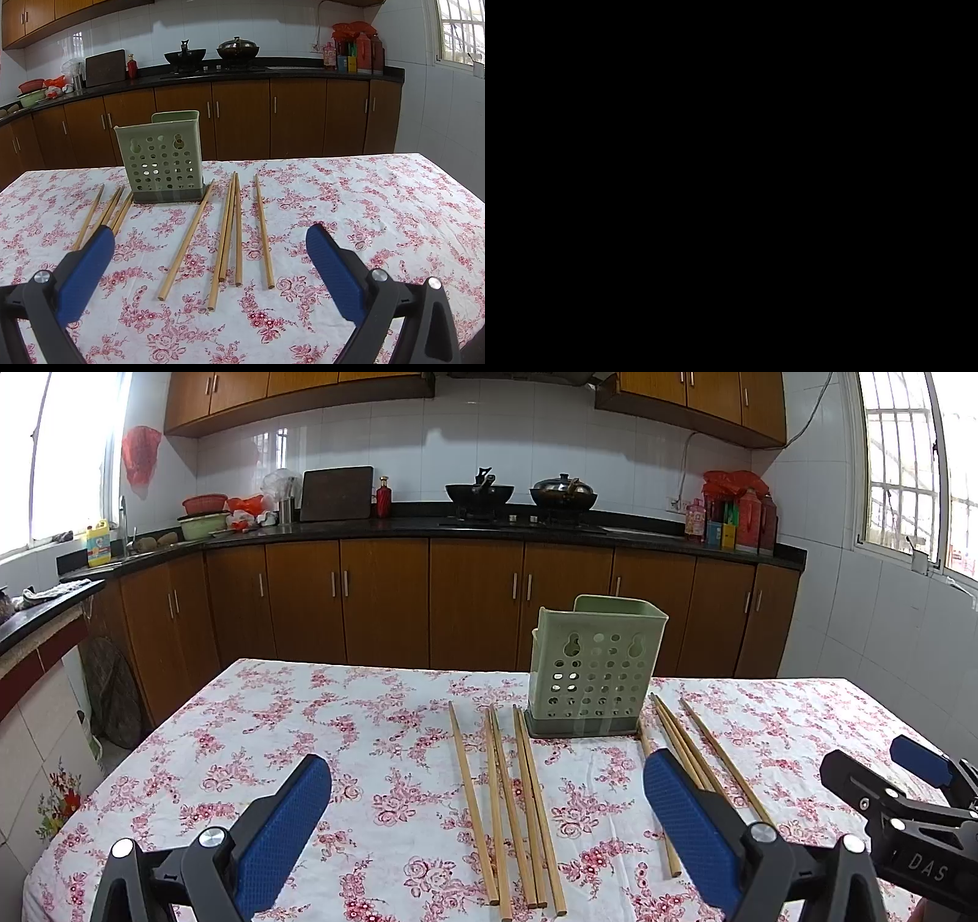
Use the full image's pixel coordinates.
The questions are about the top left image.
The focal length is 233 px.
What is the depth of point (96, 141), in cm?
156.5
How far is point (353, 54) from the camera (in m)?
1.55
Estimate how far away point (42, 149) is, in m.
1.60
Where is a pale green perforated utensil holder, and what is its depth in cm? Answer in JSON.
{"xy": [163, 158], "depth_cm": 35.6}
